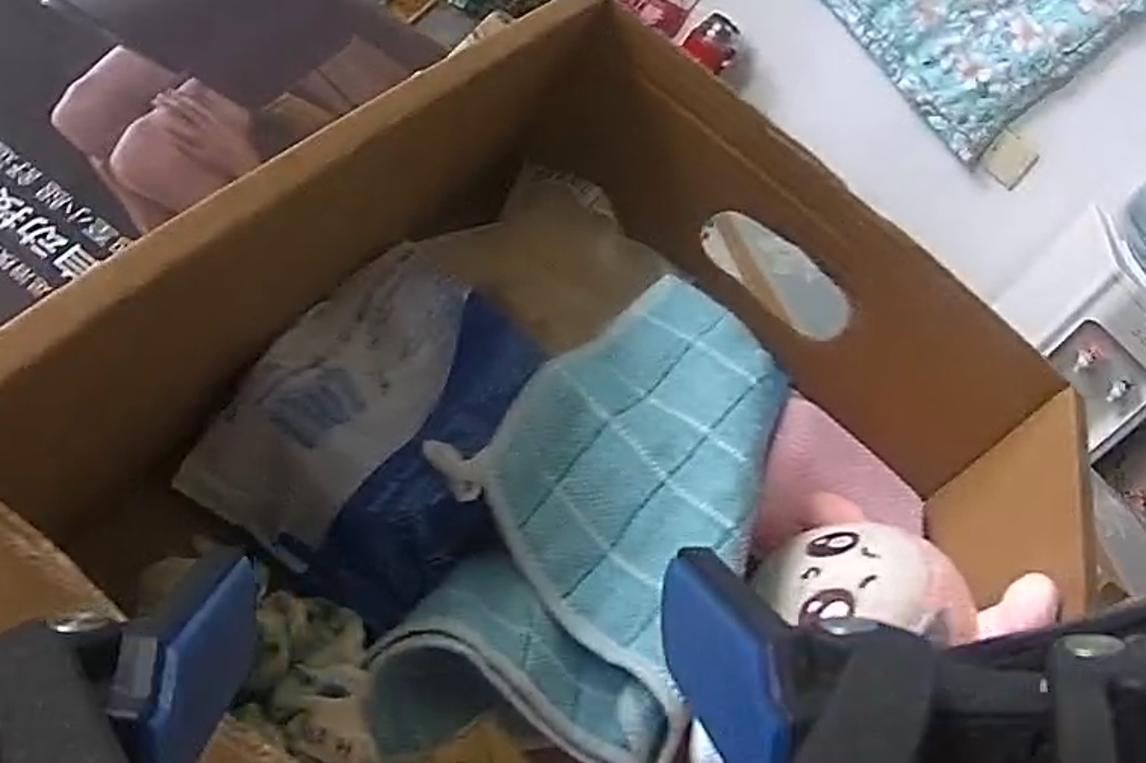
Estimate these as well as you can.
Is the tissue pack more than 0.06 metres in width? yep
Tell me the distance between the camera and the tissue pack. Use m. Digits only. 0.343
